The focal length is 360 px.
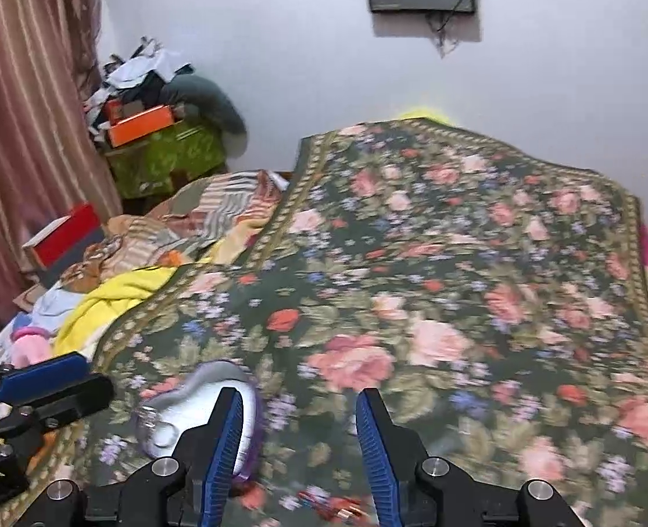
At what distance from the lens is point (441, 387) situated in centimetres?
24.2

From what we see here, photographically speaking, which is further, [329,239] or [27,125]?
[27,125]

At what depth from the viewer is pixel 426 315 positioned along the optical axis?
0.306 m

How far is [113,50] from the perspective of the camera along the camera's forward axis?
157.5 cm

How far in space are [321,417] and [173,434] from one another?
0.109 meters

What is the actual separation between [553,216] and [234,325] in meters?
0.574

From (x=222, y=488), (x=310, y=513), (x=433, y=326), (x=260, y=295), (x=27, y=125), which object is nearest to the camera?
(x=222, y=488)

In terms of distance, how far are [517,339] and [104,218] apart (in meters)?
1.831

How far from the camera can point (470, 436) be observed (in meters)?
0.208

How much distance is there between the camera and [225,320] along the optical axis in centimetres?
33.9

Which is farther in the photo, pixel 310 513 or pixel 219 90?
pixel 219 90

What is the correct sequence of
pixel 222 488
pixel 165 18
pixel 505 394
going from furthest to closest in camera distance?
pixel 165 18
pixel 505 394
pixel 222 488

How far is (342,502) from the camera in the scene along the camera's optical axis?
0.199m

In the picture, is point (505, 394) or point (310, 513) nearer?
point (310, 513)

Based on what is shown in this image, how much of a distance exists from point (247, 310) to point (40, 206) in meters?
1.638

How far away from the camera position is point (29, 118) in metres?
1.175

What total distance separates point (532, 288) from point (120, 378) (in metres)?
0.492

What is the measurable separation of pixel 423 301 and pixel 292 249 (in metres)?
0.270

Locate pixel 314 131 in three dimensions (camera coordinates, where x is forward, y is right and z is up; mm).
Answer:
(1556, -34, 602)

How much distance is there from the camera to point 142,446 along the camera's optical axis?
205 millimetres

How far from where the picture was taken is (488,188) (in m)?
0.611

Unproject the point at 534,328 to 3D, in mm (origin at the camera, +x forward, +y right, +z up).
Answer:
(340, 231, -63)

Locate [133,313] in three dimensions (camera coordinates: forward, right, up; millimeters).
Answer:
(377, -222, -54)
